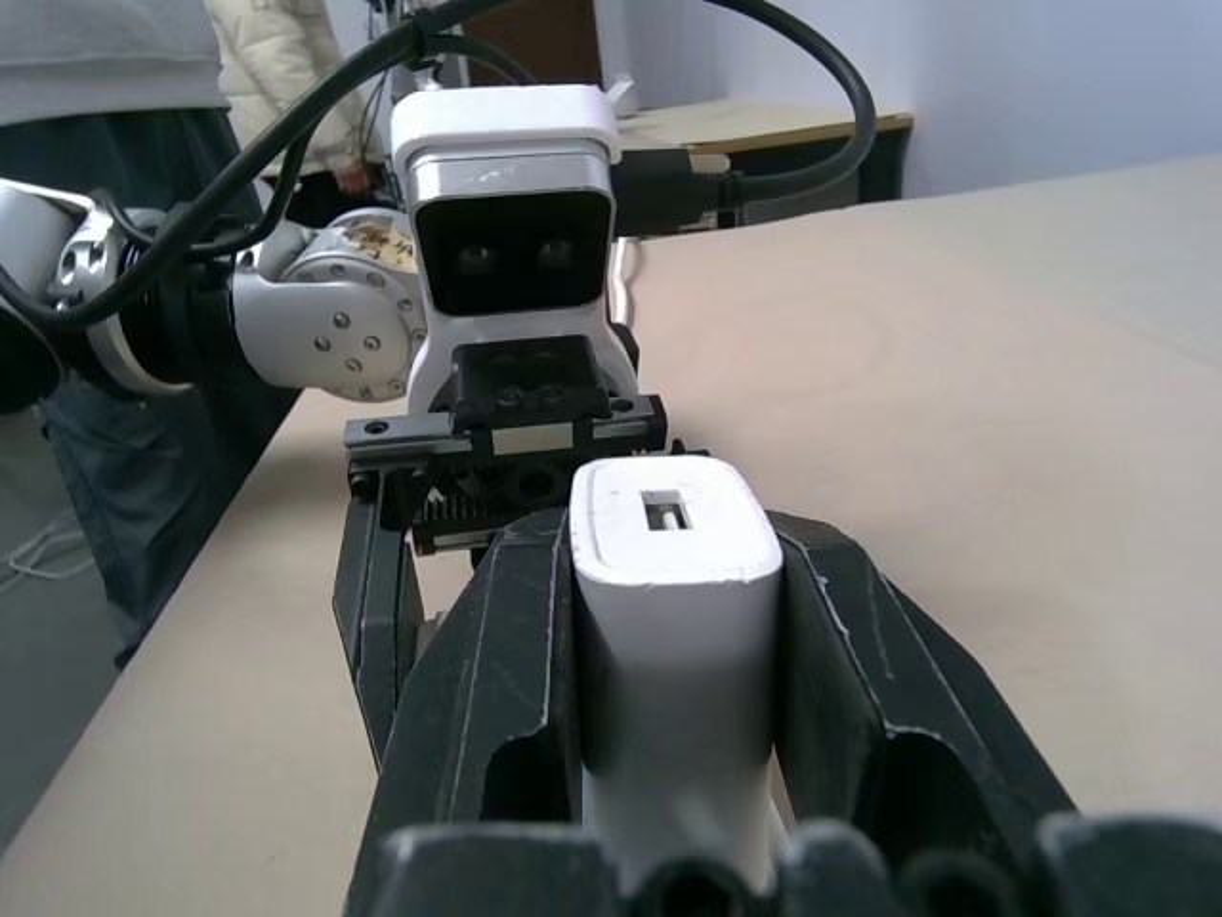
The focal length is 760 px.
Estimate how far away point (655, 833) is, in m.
0.09
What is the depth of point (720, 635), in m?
0.07
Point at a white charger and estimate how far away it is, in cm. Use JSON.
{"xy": [676, 553], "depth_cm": 7.6}
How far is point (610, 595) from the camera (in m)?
0.07
